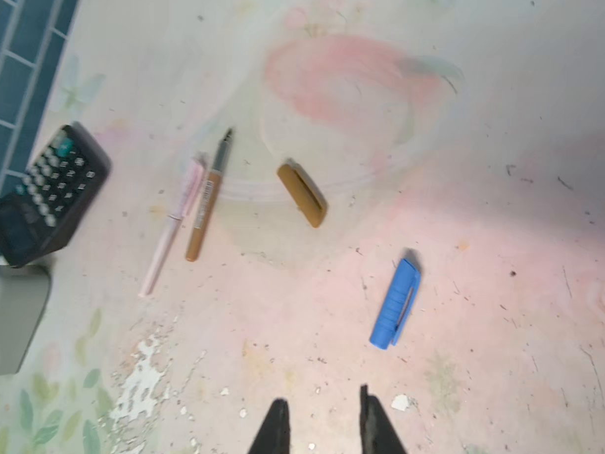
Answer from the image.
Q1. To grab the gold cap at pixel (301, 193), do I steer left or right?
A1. left

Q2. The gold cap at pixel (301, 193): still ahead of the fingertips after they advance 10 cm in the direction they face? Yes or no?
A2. yes

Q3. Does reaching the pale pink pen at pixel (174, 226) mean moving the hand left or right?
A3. left

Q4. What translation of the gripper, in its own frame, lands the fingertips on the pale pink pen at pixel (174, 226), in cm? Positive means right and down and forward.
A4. (-14.1, 6.3, 23.4)

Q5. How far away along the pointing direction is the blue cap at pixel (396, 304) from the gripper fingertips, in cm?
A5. 11.4

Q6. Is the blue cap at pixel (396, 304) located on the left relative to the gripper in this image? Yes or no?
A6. no

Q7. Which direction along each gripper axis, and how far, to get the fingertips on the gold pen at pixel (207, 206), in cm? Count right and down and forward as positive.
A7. (-10.3, 4.0, 22.7)

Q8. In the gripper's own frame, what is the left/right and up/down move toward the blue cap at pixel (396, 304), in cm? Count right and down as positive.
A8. (5.3, 5.7)

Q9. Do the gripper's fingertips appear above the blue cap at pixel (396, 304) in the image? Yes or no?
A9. no

